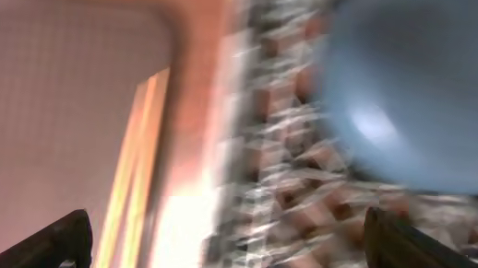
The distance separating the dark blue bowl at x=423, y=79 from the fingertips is 191 mm.
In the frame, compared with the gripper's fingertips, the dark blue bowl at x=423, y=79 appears higher.
